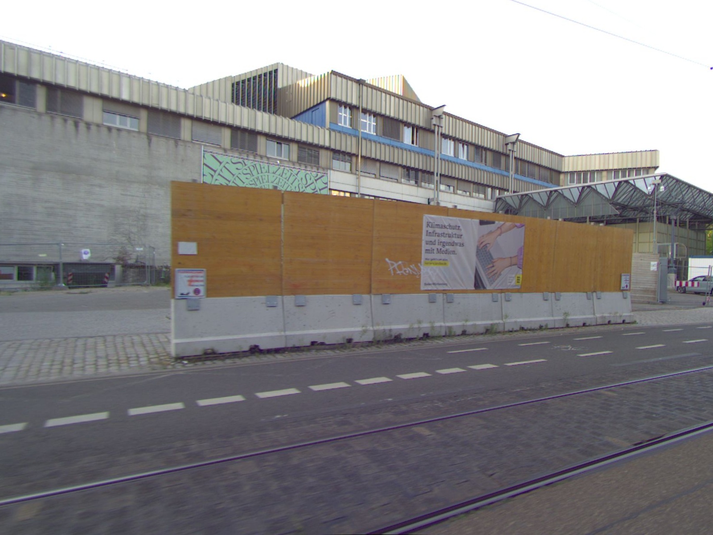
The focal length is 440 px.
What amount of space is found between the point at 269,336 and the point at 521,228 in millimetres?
7373

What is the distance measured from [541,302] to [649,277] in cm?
1369

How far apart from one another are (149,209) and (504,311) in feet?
73.6

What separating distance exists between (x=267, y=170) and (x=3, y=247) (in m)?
15.0

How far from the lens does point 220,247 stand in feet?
27.1

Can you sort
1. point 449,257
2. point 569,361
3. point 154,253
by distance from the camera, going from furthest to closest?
point 154,253, point 449,257, point 569,361

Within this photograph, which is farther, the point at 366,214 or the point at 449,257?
the point at 449,257

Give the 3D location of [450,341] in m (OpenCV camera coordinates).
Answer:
(2.08, 1.58, 9.63)

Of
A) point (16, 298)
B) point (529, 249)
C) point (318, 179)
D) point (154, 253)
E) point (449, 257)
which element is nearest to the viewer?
point (449, 257)

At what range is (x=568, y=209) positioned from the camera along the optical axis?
3933cm

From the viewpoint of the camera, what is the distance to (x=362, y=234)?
958 centimetres

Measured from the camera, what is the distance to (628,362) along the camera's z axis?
23.9 feet

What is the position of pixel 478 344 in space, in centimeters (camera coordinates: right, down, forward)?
(257, 155, 910)

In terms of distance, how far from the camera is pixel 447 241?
10.6 meters

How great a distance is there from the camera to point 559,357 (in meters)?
7.67

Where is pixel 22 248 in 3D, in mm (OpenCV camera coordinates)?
(-16836, -919, 23050)

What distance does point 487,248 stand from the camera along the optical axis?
1128 cm

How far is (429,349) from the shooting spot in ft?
27.9

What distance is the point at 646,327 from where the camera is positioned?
39.2 ft

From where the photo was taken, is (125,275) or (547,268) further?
(125,275)

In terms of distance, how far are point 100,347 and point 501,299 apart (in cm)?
918

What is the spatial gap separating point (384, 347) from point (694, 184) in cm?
4105
